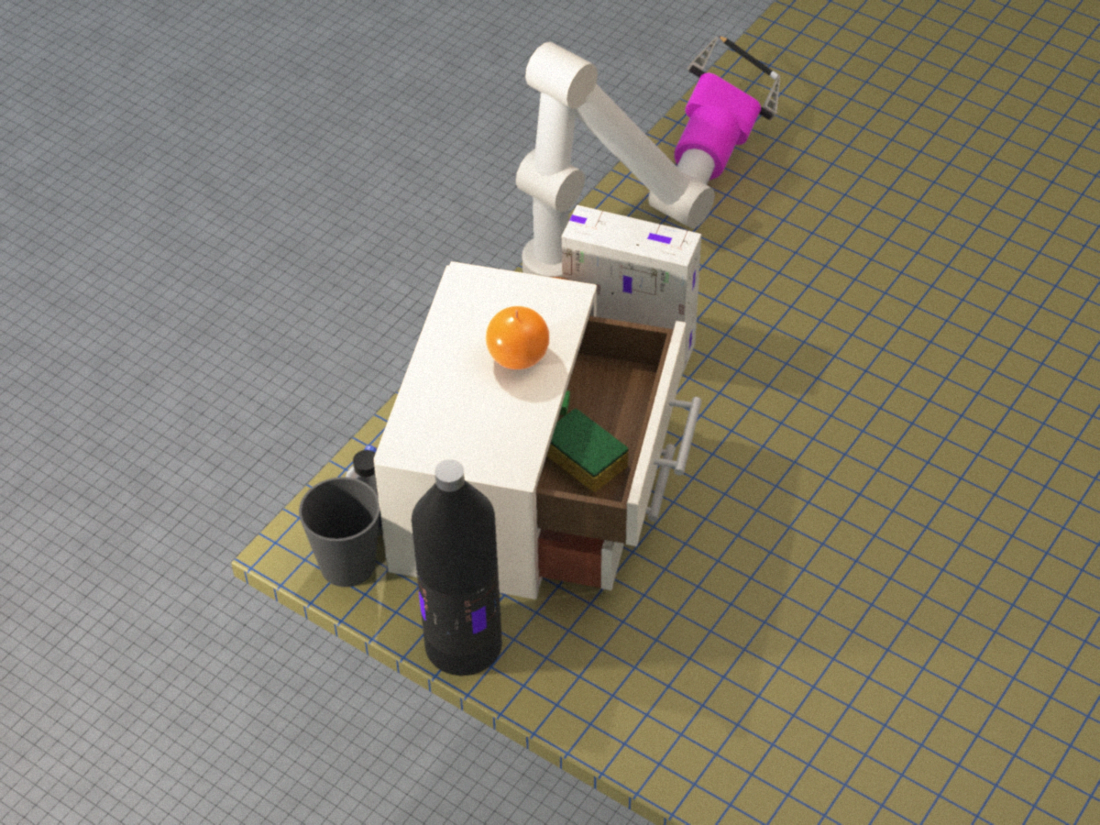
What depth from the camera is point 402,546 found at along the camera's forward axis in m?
2.327

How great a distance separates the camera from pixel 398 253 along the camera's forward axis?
3.860m

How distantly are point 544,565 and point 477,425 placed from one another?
0.191m

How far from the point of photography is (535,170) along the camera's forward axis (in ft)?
8.339

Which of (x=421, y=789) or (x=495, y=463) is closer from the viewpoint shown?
(x=495, y=463)

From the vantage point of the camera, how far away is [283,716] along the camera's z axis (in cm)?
319.4

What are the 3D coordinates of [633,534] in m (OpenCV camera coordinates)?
(0.093, 0.135, 2.242)

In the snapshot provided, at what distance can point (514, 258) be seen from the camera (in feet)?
12.619

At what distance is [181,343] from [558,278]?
1403 millimetres

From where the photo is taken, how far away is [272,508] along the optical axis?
3464 mm

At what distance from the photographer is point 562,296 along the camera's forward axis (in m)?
2.384

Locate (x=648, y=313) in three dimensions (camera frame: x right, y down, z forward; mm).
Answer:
(121, -122, 2498)

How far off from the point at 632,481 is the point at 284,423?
146.2 cm

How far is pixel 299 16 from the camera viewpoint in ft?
14.202

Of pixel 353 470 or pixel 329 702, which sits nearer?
pixel 353 470

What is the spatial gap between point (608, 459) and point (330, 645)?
111.9 centimetres

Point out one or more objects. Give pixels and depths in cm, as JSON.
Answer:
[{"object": "sponge", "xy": [587, 450], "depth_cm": 230.2}, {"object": "box", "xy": [635, 269], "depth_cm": 244.8}]

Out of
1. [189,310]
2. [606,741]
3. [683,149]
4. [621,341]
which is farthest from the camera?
[189,310]
